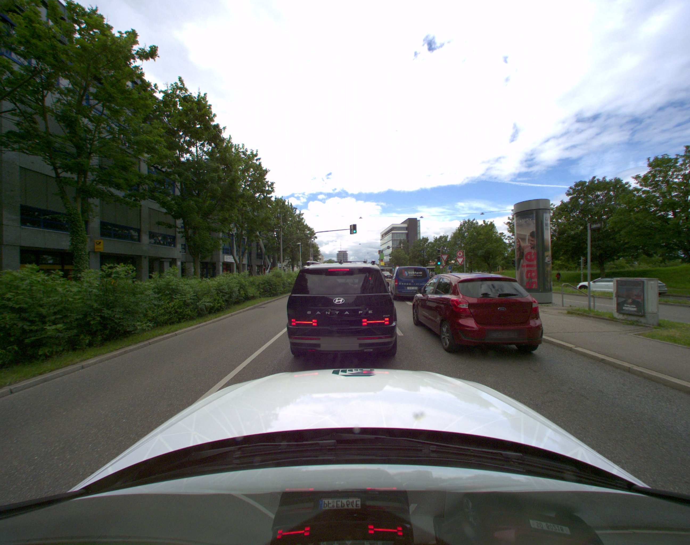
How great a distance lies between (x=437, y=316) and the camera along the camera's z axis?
5455 millimetres

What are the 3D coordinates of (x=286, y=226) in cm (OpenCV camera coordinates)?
(-1024, -712, 4138)

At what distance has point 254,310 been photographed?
11693mm

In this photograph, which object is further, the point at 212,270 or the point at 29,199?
the point at 212,270

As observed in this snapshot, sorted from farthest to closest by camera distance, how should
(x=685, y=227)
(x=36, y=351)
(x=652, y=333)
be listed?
(x=685, y=227) > (x=652, y=333) > (x=36, y=351)

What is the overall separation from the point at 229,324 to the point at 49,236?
12.9m

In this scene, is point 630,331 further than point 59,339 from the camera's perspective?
Yes

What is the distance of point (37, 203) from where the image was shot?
1274 cm

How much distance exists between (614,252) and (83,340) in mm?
45588

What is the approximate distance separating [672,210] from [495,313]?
30405 mm

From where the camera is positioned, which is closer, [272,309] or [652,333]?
[652,333]

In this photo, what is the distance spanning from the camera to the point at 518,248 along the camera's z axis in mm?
12590

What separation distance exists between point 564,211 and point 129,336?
133 feet

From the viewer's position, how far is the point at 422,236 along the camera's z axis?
6597 cm

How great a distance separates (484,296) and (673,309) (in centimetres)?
1813

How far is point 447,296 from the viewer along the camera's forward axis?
204 inches

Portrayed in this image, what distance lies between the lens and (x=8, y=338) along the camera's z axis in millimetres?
4292

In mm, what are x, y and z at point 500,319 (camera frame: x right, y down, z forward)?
(2526, 808, 4342)

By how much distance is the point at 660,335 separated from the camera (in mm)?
5505

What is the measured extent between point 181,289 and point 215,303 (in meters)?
1.65

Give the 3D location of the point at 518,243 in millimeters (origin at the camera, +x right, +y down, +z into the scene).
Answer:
(8213, -1295, 12547)

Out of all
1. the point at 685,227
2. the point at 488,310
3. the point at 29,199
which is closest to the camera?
the point at 488,310

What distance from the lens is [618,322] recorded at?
6865 millimetres
